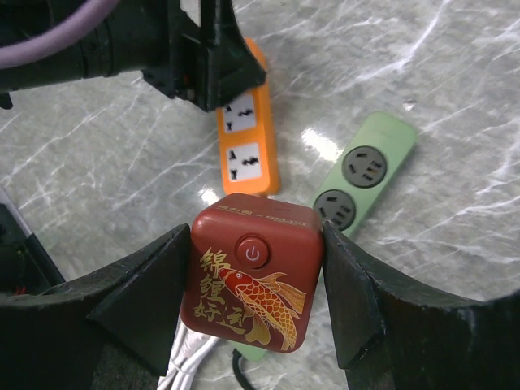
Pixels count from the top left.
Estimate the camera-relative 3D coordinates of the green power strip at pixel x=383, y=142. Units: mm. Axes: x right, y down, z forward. (99, -42, 267)
